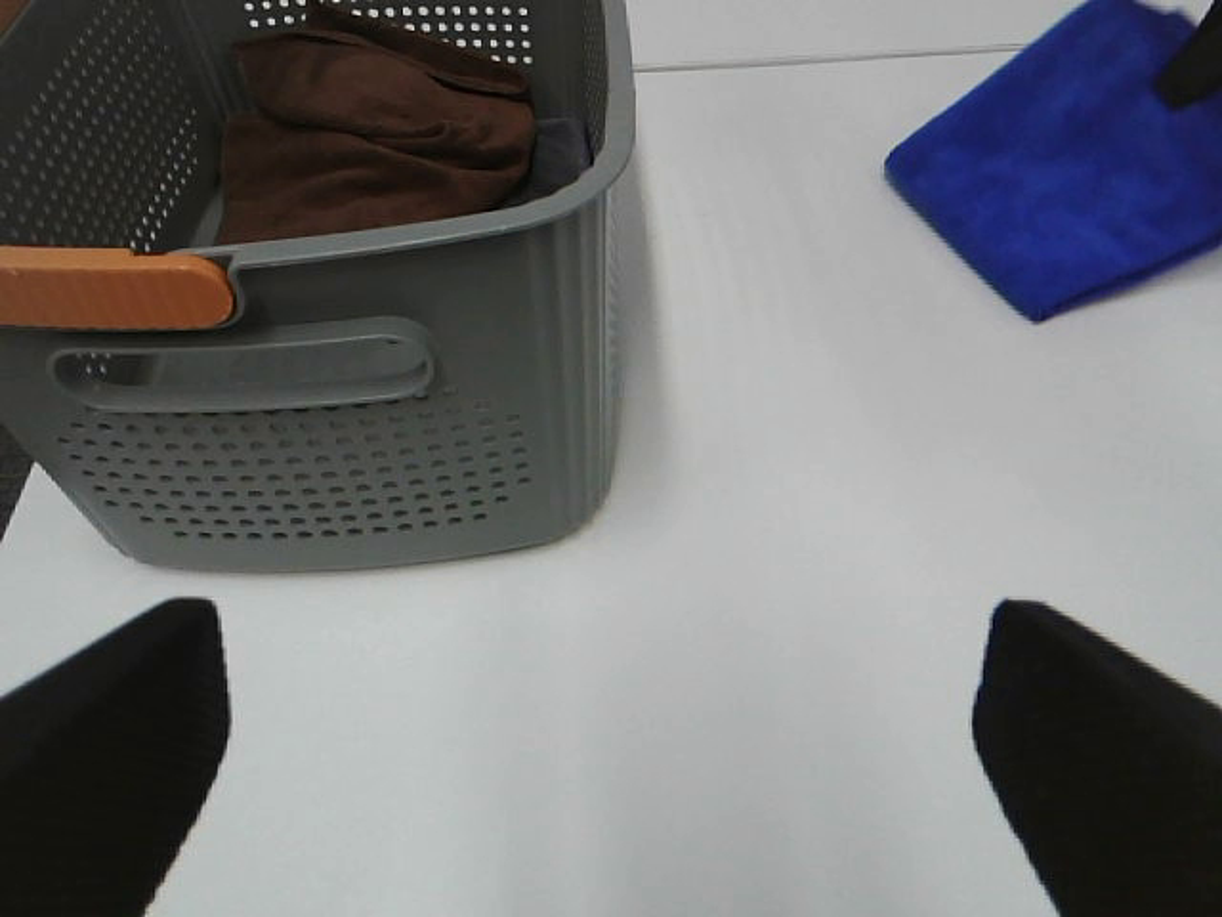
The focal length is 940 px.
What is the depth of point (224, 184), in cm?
59.7
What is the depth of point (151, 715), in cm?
10.2
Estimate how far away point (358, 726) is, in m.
0.37
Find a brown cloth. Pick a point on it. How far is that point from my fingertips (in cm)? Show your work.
Where the fingertips would meet: pixel (607, 664), depth ≈ 12.1 cm
Brown cloth: pixel (373, 134), depth ≈ 57.0 cm
Ahead = object depth - fingertip depth = 57.0 - 12.1 = 44.9 cm
Right of the fingertips ≈ -14.1 cm
Down from the fingertips ≈ -20.2 cm
Total distance = √(ahead² + right² + down²) = √(44.9² + (-14.1)² + (-20.2)²) = 51.2 cm
